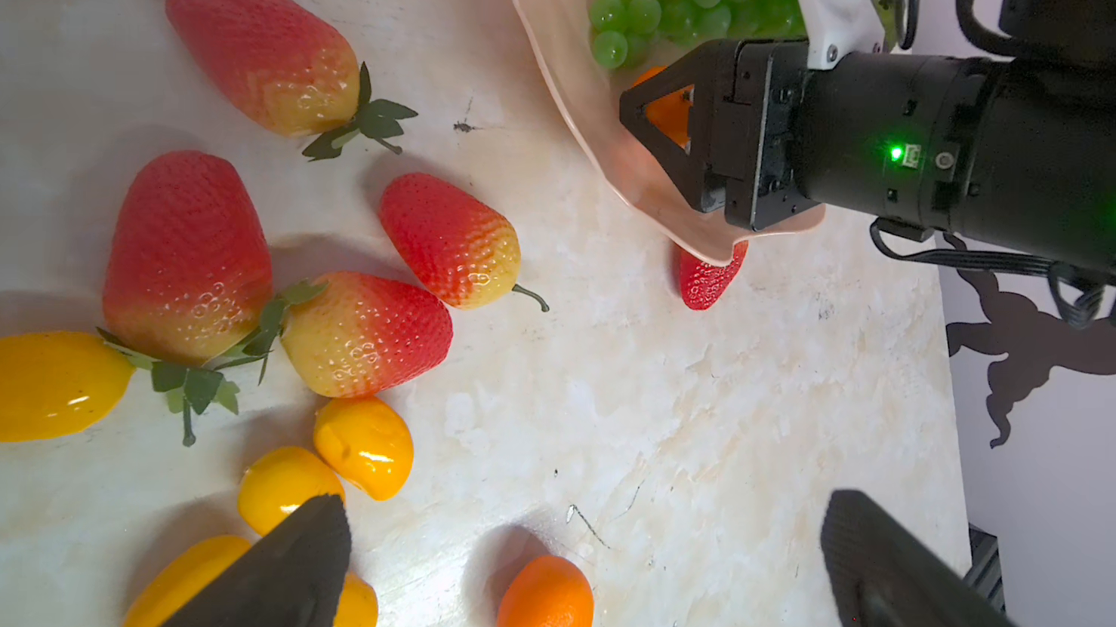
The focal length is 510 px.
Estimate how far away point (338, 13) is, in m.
0.20
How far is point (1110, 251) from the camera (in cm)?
14.0
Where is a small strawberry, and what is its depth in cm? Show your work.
Pixel: (279, 61)
Opposite edges: (252, 118), (318, 18)
Span in the image = sqrt((318 - 252)^2 + (118 - 18)^2) = 120 px
Physical span: about 3.7 cm
Depth = focal length * physical span / span in the image = 510 * 3.7 / 120 = 15.7 cm
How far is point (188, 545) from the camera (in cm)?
15.7
